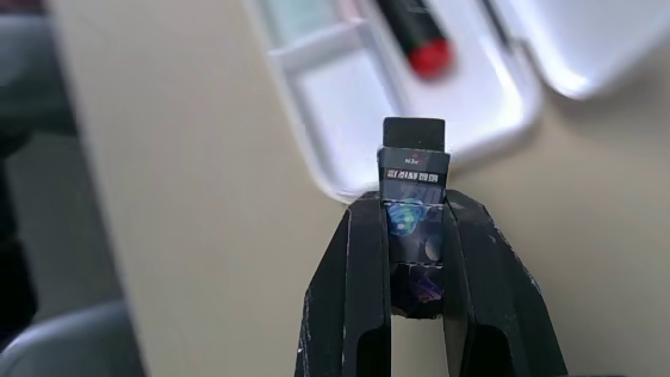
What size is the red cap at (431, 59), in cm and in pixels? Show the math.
Real span ≈ 1.4 cm
Opposite edges: (413, 68), (450, 51)
Span in the image = √((450 - 413)² + (68 - 51)²) = 41 px
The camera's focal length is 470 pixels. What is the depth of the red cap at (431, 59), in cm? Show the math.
Distance from the camera = focal length × real span / span in the image = 470 × 1.4 / 41 = 16.0 cm
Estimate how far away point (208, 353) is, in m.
0.17
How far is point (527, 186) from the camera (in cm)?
17.1
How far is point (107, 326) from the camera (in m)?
0.33
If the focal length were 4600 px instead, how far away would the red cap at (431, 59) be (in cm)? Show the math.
Distance from the camera = focal length × real span / span in the image = 4600 × 1.4 / 41 = 157.1 cm
